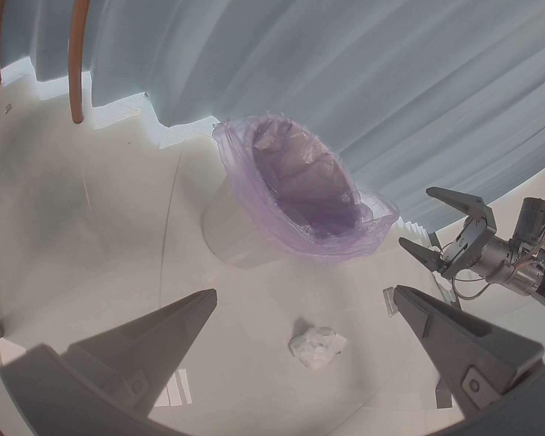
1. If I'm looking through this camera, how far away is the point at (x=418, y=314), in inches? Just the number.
2.5
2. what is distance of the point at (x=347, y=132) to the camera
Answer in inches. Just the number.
19.8
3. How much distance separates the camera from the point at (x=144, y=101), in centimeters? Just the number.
42.9
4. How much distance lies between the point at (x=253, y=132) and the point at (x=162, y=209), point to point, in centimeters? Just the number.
27.2
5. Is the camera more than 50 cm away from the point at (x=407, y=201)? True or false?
true
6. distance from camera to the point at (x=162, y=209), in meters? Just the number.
0.384
